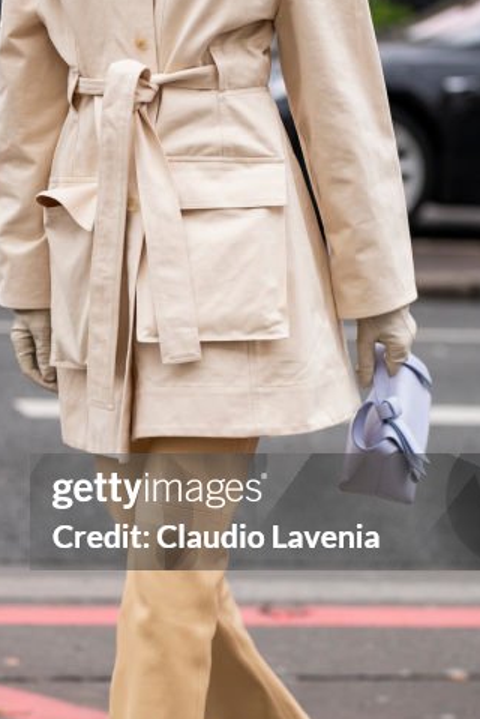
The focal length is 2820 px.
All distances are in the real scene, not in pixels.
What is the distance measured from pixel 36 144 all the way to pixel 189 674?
0.78m

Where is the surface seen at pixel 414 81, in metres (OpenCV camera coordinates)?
(0.92, -1.46, 14.79)

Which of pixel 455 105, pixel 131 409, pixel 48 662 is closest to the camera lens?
pixel 131 409

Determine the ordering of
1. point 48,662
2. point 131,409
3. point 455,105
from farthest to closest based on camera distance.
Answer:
point 455,105
point 48,662
point 131,409

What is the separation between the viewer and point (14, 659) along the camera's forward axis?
5.88 metres

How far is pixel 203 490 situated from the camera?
12.9ft

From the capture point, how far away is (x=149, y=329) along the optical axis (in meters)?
3.85

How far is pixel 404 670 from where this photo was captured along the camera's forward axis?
235 inches

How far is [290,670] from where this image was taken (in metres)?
5.92

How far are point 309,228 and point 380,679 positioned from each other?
81.5 inches

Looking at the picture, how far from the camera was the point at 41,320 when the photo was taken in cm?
407

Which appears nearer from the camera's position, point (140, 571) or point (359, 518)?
point (140, 571)

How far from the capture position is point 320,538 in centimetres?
443

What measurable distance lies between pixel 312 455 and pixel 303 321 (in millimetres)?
368

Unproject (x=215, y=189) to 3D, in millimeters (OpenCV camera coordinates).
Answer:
(-34, -232, 3859)

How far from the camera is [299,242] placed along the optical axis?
3944 millimetres

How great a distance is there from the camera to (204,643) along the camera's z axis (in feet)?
13.1

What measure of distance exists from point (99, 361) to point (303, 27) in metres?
0.55

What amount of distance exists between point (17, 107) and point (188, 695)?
2.85 ft

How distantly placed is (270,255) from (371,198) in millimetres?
190

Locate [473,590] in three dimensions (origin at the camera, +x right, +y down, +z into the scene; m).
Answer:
(0.56, 0.55, 6.79)

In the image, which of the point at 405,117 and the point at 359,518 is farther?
the point at 405,117

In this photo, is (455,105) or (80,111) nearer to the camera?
(80,111)
